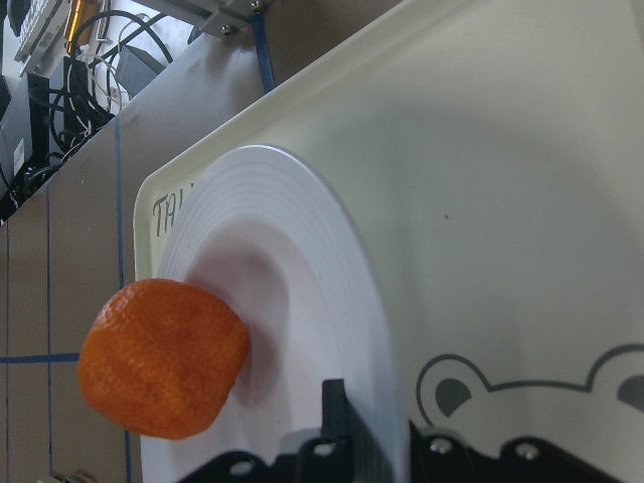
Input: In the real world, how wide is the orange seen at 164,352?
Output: about 7.7 centimetres
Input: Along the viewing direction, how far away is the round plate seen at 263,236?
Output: about 20.8 centimetres
